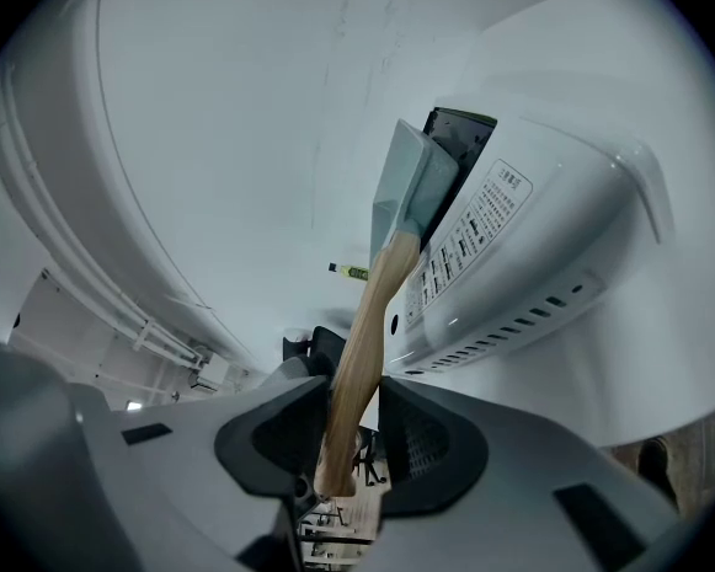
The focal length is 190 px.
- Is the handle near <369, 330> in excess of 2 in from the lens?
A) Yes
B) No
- A
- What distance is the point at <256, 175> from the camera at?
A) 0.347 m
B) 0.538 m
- B
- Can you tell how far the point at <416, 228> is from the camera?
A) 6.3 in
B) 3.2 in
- A
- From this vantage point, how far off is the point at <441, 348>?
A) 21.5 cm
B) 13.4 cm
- B
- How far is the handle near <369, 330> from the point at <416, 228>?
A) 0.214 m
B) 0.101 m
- B
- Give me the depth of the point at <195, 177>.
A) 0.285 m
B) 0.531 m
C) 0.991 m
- B
